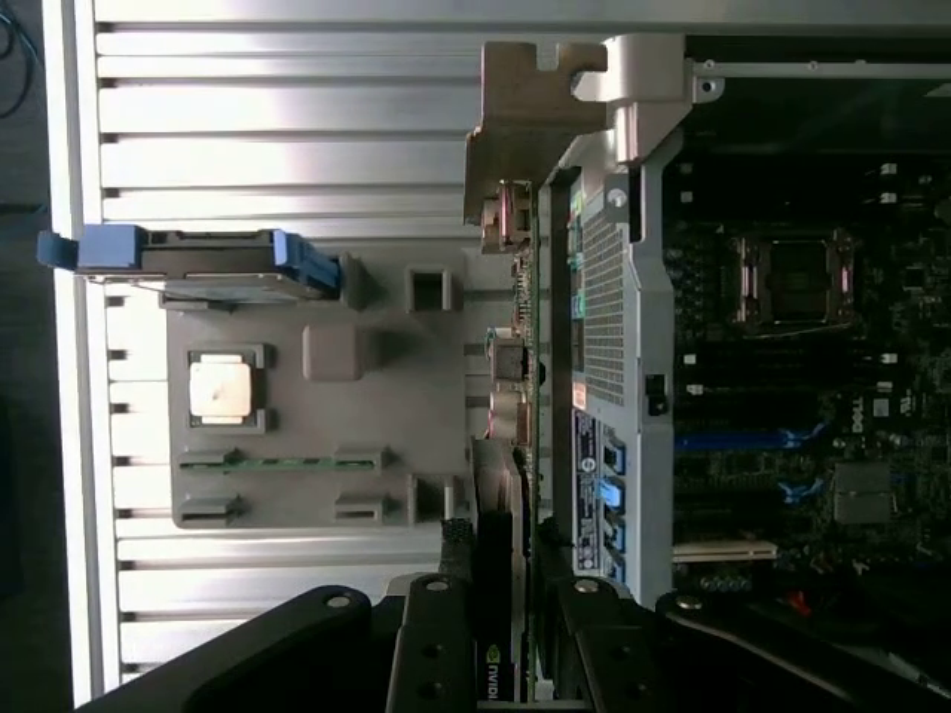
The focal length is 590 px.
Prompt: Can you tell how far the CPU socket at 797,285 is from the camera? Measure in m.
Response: 0.425 meters

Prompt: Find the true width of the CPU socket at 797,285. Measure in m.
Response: 0.086 meters

